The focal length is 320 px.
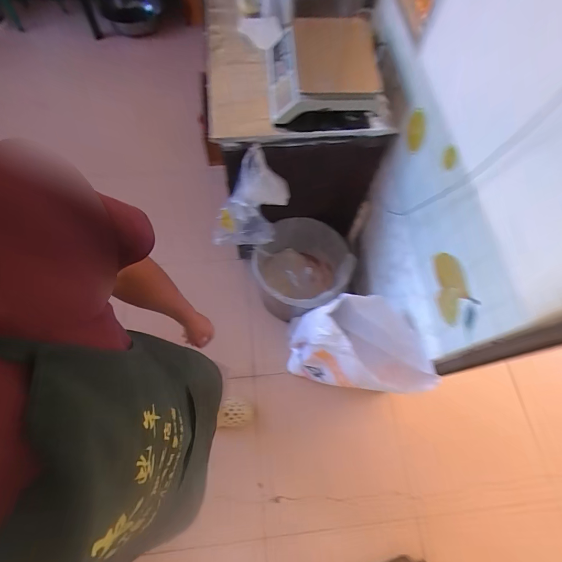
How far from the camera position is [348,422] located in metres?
1.358

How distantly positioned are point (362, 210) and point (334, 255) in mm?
291

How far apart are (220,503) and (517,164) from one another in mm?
1370

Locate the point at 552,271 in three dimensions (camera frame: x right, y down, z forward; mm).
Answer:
(552, -20, 656)

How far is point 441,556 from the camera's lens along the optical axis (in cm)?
113.2

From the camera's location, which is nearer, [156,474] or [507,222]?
[156,474]

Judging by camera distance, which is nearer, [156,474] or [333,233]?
[156,474]

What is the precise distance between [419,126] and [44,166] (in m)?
0.888

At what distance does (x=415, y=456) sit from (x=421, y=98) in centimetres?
127.0

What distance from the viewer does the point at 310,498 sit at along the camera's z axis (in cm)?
122.0

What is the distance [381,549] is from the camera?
3.745 feet

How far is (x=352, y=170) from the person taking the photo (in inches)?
42.68

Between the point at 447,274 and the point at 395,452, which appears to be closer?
the point at 447,274

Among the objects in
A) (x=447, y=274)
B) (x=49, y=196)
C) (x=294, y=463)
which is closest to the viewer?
(x=49, y=196)

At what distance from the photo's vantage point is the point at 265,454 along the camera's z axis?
1.286 meters

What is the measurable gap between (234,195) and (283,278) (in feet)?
1.773

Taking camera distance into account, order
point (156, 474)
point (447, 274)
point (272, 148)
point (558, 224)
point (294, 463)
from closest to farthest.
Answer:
point (156, 474)
point (558, 224)
point (447, 274)
point (272, 148)
point (294, 463)

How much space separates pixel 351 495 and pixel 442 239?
3.353 feet

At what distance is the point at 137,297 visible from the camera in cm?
54.0

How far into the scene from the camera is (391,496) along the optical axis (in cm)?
122.7

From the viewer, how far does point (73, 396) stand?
0.848 feet

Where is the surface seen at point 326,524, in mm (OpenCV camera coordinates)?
(166, 891, 1182)

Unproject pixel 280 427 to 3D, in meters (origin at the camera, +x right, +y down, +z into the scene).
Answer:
(-0.003, 0.606, 1.336)
